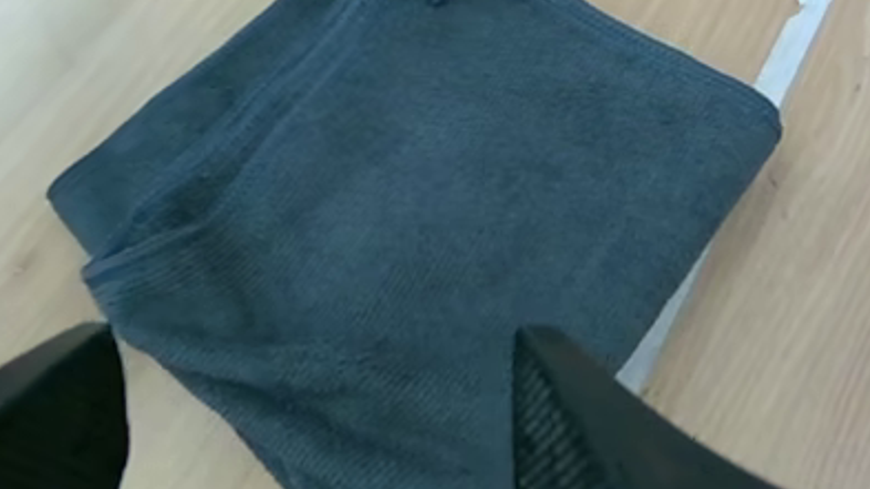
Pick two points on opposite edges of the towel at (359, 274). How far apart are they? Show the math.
True span: about 20.0 cm
Opposite edges: (212, 408), (629, 28)
Span in pixels = sqrt((629 - 212)^2 + (408 - 28)^2) = 564 px
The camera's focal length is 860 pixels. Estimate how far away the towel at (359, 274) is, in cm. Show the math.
Depth = focal length * true span / span in pixels = 860 * 20.0 / 564 = 30.5 cm
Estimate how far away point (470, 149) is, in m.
0.32
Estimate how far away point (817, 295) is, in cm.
30.3
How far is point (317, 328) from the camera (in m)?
0.29
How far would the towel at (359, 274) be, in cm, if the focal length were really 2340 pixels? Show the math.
Depth = focal length * true span / span in pixels = 2340 * 20.0 / 564 = 83.0 cm
